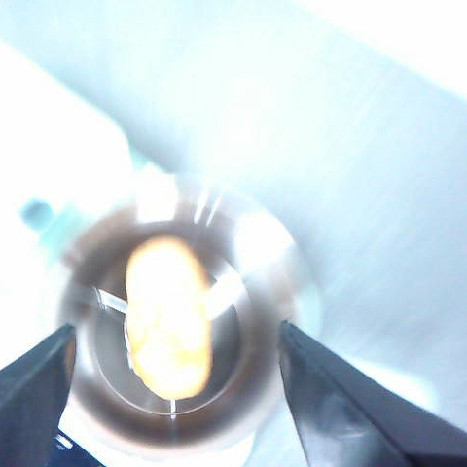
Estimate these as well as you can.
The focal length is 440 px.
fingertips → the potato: 4.4 inches
